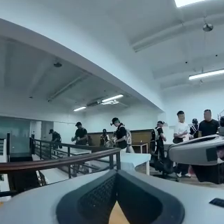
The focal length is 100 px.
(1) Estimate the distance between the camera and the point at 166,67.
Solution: Its depth is about 11.8 feet.
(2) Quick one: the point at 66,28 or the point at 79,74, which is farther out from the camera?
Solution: Farther: the point at 79,74
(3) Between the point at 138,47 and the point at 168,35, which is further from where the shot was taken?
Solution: I'd go with the point at 138,47.
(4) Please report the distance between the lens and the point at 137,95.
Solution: The camera is 8.7 feet from the point at 137,95.
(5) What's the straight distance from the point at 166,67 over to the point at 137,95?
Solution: The distance is about 7.0 feet.
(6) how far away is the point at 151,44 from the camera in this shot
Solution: I'd estimate 7.9 feet.
